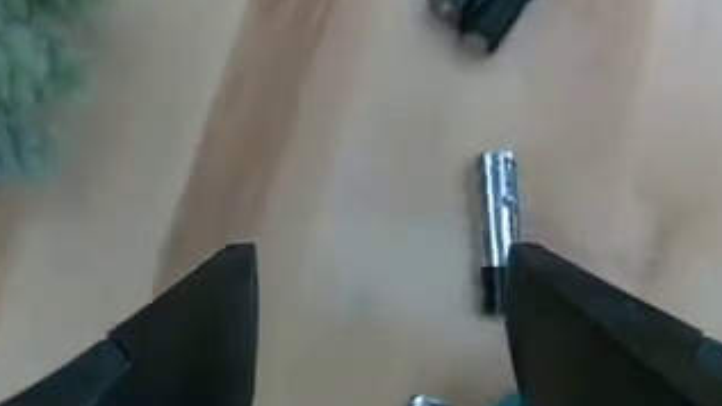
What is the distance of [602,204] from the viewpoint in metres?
0.23

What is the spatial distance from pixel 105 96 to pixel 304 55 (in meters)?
0.07

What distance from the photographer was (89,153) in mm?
233

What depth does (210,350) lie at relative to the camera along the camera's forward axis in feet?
0.25

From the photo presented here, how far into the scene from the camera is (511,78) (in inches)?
9.48

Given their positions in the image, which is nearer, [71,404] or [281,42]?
[71,404]

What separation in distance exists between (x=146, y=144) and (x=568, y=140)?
135 mm

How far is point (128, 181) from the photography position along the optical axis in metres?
0.23

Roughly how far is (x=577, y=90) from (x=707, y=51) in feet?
0.15

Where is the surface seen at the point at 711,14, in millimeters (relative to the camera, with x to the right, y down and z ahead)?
(115, -62, 246)

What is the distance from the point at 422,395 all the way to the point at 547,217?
66 mm

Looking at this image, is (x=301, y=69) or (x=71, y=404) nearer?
(x=71, y=404)

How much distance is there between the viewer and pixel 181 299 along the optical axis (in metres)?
0.08

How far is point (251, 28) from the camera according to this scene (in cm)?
24.2

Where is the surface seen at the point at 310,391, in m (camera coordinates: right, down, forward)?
(-0.015, 0.055, 0.223)

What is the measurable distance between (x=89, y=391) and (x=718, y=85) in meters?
0.23

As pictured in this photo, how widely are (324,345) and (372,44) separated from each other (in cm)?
9.8

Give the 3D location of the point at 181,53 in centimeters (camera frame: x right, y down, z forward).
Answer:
(-6.0, -5.0, 24.0)

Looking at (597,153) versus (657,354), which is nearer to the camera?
(657,354)

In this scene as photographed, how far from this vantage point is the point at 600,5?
246mm

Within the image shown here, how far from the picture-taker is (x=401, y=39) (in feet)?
0.80
